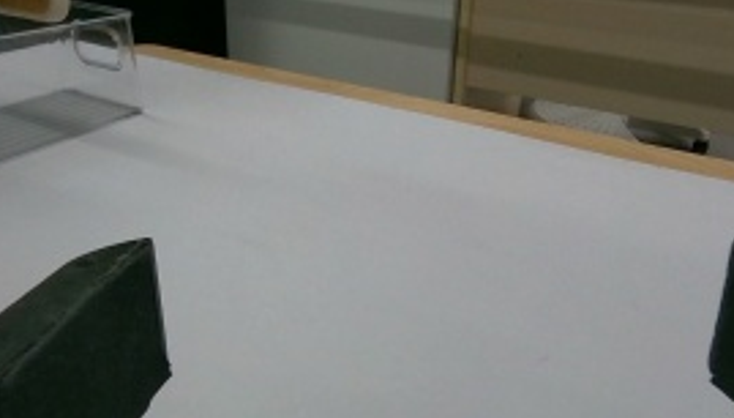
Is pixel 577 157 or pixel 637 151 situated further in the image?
pixel 637 151

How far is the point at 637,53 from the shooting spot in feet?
4.37

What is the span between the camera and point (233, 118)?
454mm

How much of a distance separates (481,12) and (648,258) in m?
1.30

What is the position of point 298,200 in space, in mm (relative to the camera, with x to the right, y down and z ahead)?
(-38, -4, 336)

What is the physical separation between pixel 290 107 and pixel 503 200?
21.0cm

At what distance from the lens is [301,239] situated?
300mm

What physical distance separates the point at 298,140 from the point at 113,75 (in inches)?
5.67

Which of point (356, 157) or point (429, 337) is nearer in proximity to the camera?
point (429, 337)

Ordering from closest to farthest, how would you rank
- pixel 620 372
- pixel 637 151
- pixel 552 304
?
1. pixel 620 372
2. pixel 552 304
3. pixel 637 151

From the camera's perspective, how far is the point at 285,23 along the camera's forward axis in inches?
68.47

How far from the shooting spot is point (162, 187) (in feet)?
1.15

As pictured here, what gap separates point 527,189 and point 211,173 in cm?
19.2

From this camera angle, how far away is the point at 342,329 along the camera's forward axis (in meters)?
0.24

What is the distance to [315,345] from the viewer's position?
230mm

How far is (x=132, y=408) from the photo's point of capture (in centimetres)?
8.2

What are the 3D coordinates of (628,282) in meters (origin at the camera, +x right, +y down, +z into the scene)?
(0.121, 0.034, 0.269)

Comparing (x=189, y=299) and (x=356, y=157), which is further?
(x=356, y=157)

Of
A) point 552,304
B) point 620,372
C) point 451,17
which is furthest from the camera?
point 451,17

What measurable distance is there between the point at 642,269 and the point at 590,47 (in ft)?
4.06

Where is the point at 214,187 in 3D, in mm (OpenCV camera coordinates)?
(-89, -13, 351)

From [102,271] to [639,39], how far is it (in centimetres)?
145.1

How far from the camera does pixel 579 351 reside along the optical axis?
0.23 metres
